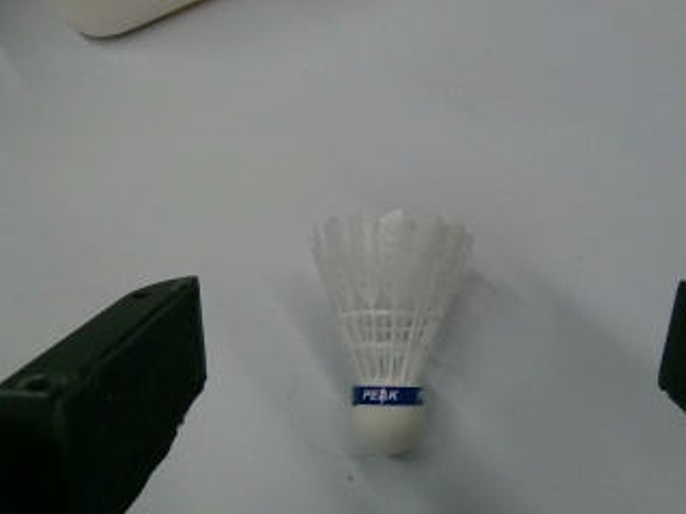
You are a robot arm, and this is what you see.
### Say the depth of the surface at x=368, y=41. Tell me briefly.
From the lens, the surface at x=368, y=41 is about 0.303 m away.

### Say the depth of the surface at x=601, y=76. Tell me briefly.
From the lens, the surface at x=601, y=76 is about 0.262 m away.

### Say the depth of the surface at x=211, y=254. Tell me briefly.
From the lens, the surface at x=211, y=254 is about 0.226 m away.

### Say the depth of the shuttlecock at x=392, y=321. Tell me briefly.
From the lens, the shuttlecock at x=392, y=321 is about 0.157 m away.

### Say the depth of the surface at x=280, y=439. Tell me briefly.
From the lens, the surface at x=280, y=439 is about 0.176 m away.

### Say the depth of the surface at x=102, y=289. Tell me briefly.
From the lens, the surface at x=102, y=289 is about 0.224 m away.

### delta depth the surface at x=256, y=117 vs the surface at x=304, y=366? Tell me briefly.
The extra depth of the surface at x=256, y=117 over the surface at x=304, y=366 is 0.085 m.

